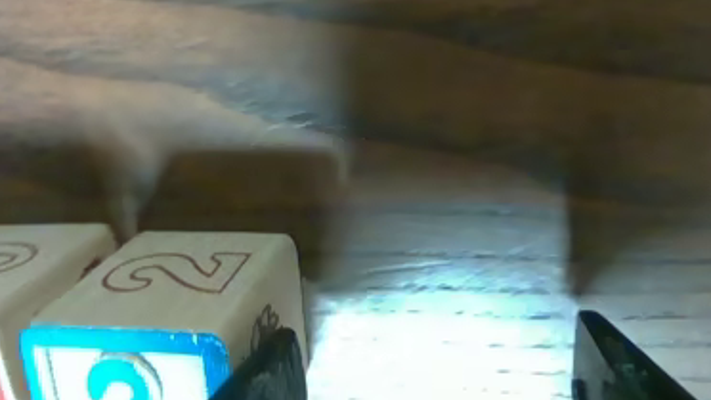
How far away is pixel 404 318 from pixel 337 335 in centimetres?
1.3

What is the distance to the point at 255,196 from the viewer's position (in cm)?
10.9

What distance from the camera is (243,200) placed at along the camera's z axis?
10.9 centimetres

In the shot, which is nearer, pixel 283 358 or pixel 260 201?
pixel 283 358

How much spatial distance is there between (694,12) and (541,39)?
0.022 m

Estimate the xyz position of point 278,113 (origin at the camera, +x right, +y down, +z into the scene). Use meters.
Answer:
(-0.012, -0.014, 0.102)

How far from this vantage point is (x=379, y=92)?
98mm

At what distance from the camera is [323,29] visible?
96mm

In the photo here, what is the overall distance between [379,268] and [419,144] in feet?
0.077

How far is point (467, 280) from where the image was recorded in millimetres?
107

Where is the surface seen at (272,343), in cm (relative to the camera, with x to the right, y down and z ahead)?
(-1.1, 2.0, 9.0)

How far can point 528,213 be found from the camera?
0.328 ft

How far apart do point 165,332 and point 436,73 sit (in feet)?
0.175

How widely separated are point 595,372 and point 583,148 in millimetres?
34

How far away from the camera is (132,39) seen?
0.103 m

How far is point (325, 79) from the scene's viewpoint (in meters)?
0.099

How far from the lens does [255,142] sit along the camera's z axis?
10.5 centimetres

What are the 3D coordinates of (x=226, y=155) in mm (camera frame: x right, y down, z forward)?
(-21, -8, 107)

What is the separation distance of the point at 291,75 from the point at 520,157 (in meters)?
0.039
